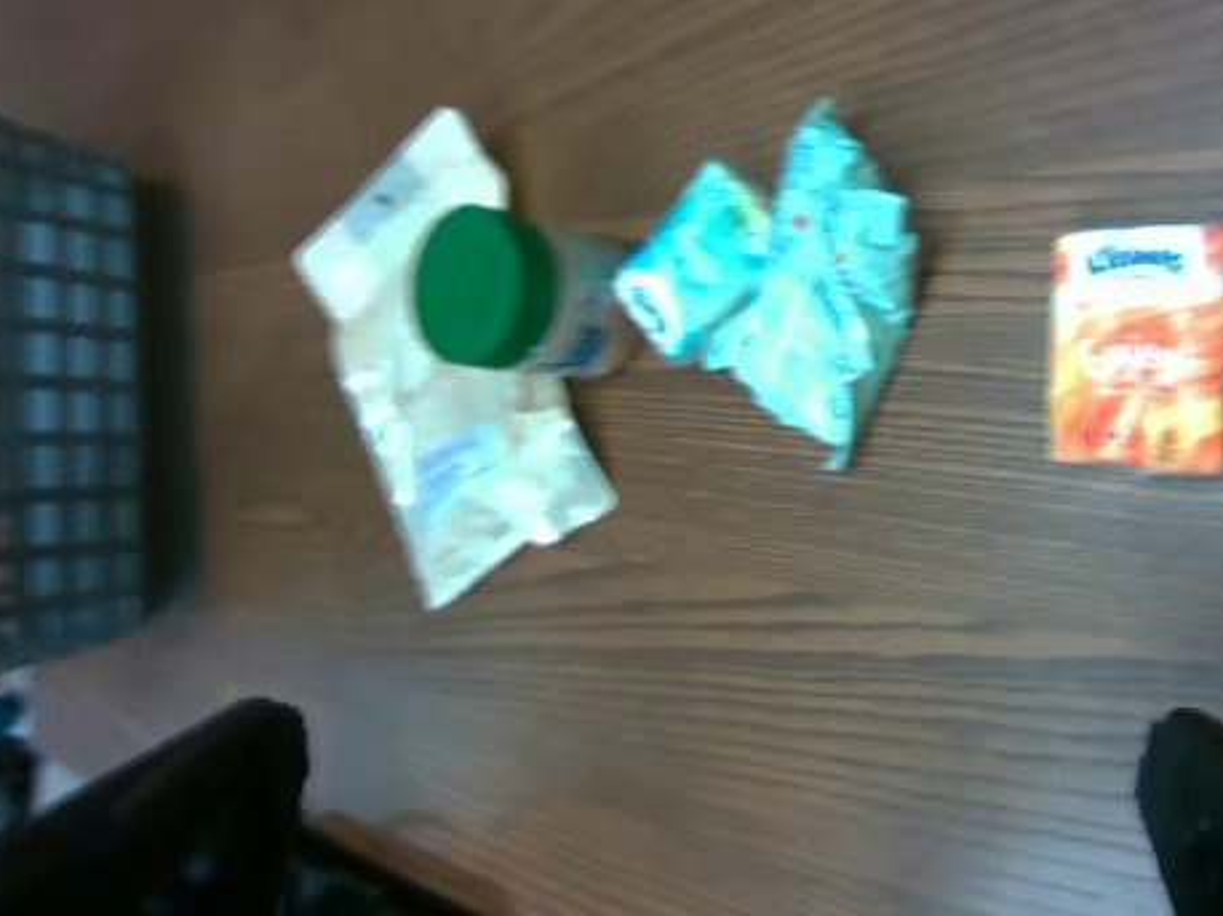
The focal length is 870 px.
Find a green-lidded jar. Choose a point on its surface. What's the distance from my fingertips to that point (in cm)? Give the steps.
Where the fingertips would meet: at (740, 750), depth ≈ 9.5 cm
Green-lidded jar: at (516, 305), depth ≈ 33.7 cm
Forward = object depth - fingertip depth = 33.7 - 9.5 = 24.2 cm
Right of the fingertips ≈ -8.8 cm
Down from the fingertips ≈ -8.4 cm
Straight-line distance = √(forward² + right² + down²) = √(24.2² + (-8.8)² + (-8.4)²) = 27.1 cm
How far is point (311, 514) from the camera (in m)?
0.55
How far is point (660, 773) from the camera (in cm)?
39.8
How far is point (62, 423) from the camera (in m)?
0.56
